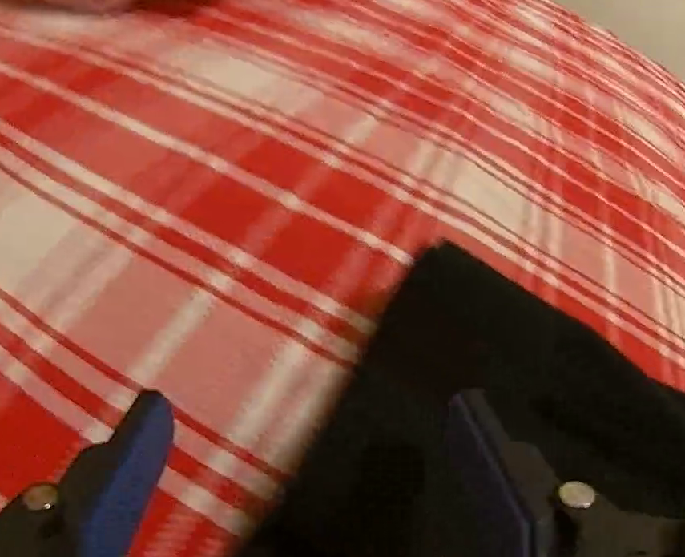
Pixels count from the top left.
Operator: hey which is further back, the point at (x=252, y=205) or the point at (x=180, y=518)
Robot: The point at (x=252, y=205).
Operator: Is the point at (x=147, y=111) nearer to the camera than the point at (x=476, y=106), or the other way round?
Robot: The point at (x=147, y=111).
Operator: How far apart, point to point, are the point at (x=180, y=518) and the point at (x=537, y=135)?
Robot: 337mm.
